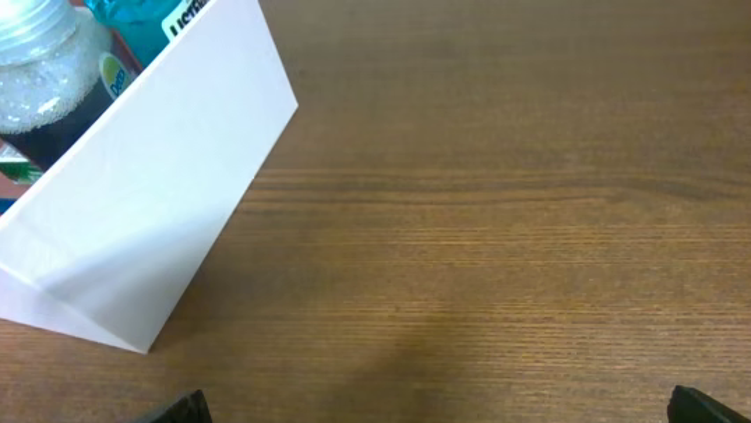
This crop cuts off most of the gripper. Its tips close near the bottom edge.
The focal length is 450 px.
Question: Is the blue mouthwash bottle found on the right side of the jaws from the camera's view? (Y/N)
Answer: N

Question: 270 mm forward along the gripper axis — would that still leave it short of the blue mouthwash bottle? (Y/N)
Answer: N

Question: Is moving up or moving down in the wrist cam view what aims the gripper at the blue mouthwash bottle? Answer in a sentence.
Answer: Judging by the wrist camera, the tool tip reaches alignment with the blue mouthwash bottle by moving up.

